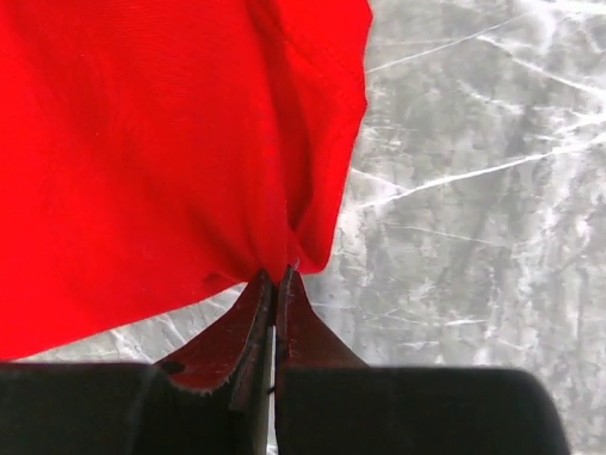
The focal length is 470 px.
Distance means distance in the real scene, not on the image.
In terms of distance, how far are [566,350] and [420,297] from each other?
7.9 cm

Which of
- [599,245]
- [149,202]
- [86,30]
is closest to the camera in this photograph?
[86,30]

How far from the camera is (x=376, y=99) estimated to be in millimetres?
156

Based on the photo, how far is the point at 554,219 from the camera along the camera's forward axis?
18.3 cm

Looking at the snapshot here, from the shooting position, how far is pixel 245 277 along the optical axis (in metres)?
0.172

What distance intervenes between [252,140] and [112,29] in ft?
0.177

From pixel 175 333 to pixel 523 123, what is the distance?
5.91 inches

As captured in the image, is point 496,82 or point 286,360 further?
point 496,82

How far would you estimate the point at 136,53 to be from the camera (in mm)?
144

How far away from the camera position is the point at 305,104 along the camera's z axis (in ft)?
0.507

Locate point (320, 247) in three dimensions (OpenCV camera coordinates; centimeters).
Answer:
(0.6, 0.7, 17.1)

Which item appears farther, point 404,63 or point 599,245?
point 599,245

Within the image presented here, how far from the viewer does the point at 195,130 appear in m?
0.154

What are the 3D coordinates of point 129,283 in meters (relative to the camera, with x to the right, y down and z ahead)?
(-0.063, 0.020, 0.169)

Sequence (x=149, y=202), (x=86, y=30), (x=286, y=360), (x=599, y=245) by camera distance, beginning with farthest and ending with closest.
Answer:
(x=599, y=245) > (x=149, y=202) > (x=86, y=30) > (x=286, y=360)

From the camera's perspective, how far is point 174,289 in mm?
172

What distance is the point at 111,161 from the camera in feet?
0.507

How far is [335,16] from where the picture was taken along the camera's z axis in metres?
0.144

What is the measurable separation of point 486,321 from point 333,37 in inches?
5.17

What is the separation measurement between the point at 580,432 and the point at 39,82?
0.920 feet

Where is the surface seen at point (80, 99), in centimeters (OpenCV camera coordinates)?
(-7.1, -4.1, 14.7)

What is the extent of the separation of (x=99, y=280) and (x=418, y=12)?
14.1 cm

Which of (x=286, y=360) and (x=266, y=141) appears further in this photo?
(x=266, y=141)
